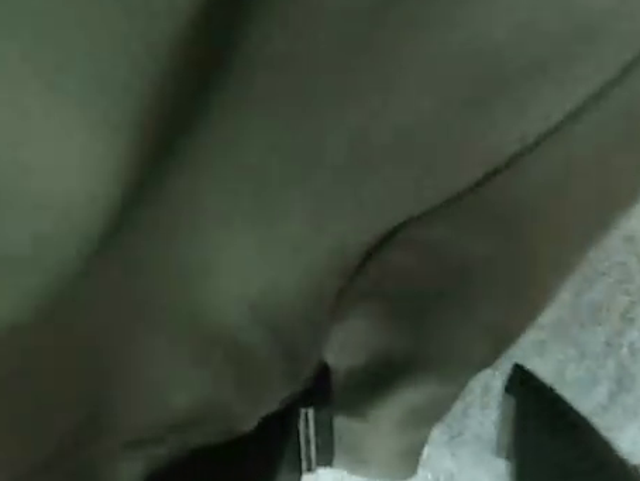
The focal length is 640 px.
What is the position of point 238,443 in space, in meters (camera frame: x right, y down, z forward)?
(-0.014, 0.034, 0.107)

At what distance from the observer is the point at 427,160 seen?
100 millimetres

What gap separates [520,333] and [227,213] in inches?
2.42

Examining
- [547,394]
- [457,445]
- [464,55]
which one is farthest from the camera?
[457,445]

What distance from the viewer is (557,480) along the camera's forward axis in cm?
9.1

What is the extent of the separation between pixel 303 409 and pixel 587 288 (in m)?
0.06

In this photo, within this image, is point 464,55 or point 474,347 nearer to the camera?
point 464,55

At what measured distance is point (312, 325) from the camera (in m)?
0.11

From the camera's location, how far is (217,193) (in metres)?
0.10

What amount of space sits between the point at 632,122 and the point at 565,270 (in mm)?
29

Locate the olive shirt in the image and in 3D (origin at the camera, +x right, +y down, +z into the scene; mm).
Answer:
(340,151), at (3, -13, 97)

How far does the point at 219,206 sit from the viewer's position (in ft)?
0.32

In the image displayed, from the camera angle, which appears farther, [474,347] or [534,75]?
[474,347]

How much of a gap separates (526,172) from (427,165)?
1.7 centimetres

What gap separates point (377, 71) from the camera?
9.2cm

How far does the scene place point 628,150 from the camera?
0.10 metres

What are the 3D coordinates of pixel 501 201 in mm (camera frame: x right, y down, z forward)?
(30, -7, 106)

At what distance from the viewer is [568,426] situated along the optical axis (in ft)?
0.34
